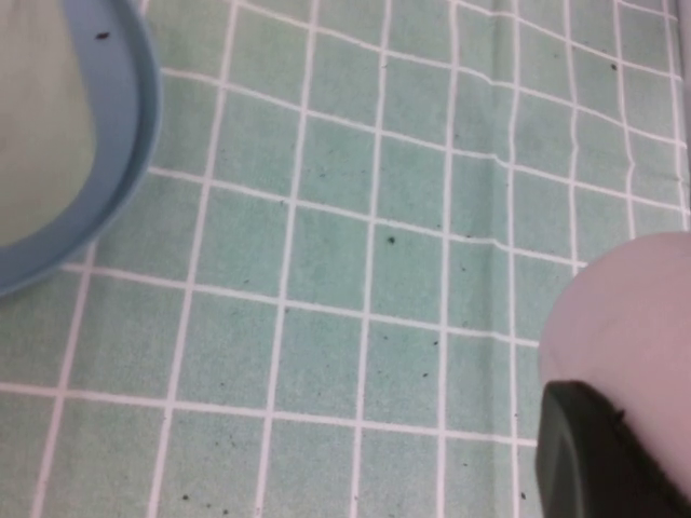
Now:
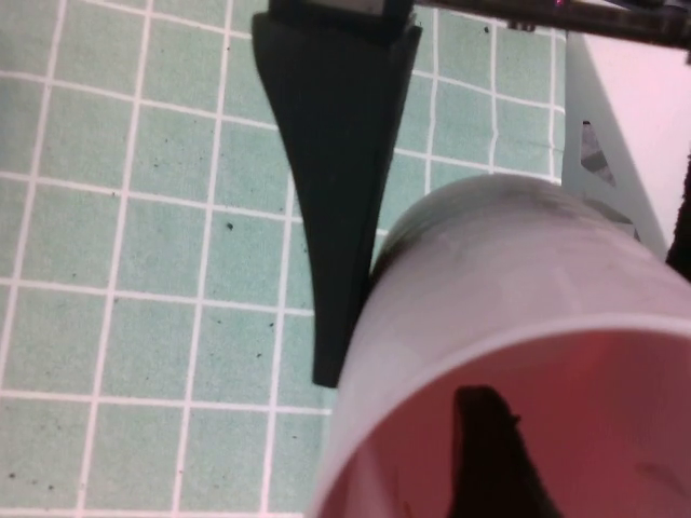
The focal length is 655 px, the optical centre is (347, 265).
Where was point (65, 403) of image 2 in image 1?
[240, 416]
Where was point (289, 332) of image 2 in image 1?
[453, 352]
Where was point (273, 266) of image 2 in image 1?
[434, 283]
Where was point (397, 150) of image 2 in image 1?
[543, 174]
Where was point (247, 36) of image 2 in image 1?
[403, 56]
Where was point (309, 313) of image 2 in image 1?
[470, 333]
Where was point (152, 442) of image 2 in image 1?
[326, 464]
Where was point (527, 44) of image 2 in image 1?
[650, 84]
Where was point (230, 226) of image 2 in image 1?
[392, 240]
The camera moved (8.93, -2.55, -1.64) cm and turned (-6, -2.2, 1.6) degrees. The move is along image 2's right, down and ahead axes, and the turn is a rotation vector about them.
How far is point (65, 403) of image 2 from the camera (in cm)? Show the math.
In image 1: (240, 416)
Lens distortion: small
Without the rotation = (240, 416) rotated by (6, 2.2, -1.6) degrees = (271, 347)
Disparity in x = 271 − 65 = 206 px
Pixels from centre = 271 − 347 = -76 px
Depth = (focal length × move right − pixels from centre × move ahead) / disparity = (655 × 8.93 − (-76) × (-1.64)) / 206 = (5849.15 − 124.64) / 206 = 5724.51 / 206 = 27.8 cm
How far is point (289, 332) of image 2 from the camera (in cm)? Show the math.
In image 1: (453, 352)
Lens distortion: small
Without the rotation = (453, 352) rotated by (6, 2.2, -1.6) degrees = (479, 280)
Disparity in x = 479 − 289 = 190 px
Pixels from centre = 479 − 347 = 132 px
Depth = (focal length × move right − pixels from centre × move ahead) / disparity = (655 × 8.93 − 132 × (-1.64)) / 190 = (5849.15 − (-216.48)) / 190 = 6065.63 / 190 = 31.9 cm
